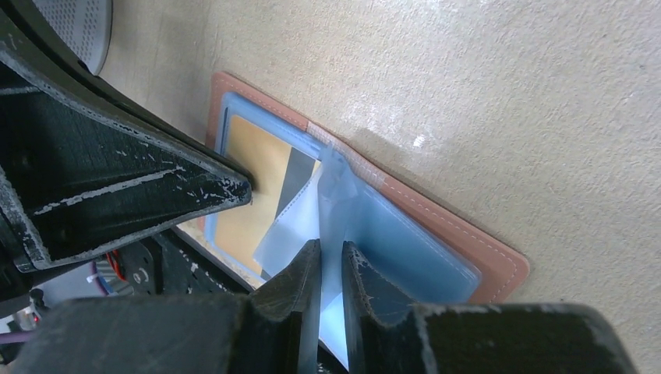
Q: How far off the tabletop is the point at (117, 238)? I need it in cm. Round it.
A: 7 centimeters
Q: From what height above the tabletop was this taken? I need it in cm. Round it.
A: 12 centimeters
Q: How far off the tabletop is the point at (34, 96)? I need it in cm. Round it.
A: 8 centimeters
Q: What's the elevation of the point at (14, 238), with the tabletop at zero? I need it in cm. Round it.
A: 10 centimeters
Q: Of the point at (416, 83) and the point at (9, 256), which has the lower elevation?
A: the point at (416, 83)
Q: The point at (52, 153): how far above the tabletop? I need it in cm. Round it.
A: 8 centimeters
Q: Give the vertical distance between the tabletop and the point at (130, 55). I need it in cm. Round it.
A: 0 centimeters
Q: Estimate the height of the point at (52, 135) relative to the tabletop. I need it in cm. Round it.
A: 8 centimeters
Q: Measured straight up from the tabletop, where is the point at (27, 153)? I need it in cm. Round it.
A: 8 centimeters
